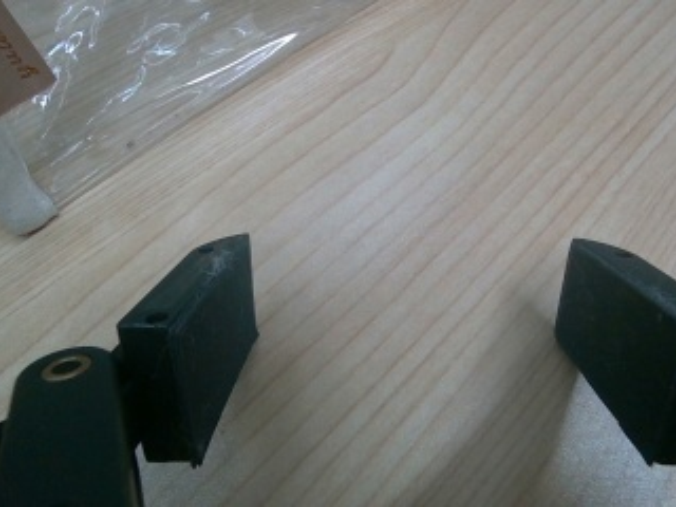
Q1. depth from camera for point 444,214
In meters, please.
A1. around 0.118 m

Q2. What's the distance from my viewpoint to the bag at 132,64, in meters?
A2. around 0.147 m

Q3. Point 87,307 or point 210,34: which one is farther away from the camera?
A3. point 210,34

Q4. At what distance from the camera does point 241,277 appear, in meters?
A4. around 0.087 m

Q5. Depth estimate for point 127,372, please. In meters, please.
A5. around 0.064 m

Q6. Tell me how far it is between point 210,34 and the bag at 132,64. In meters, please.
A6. around 0.026 m

